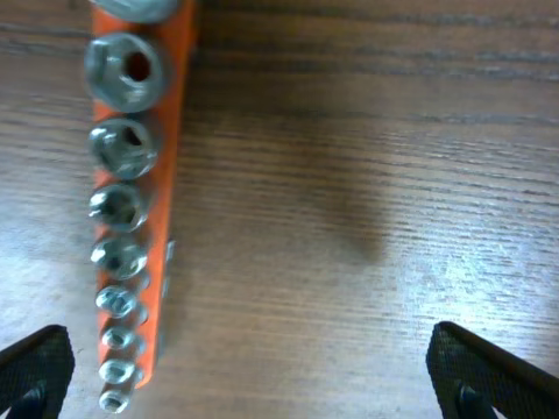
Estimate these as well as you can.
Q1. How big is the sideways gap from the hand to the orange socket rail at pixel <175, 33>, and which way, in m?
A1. Left 0.013 m

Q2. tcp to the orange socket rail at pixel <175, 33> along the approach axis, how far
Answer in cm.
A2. 0.5 cm

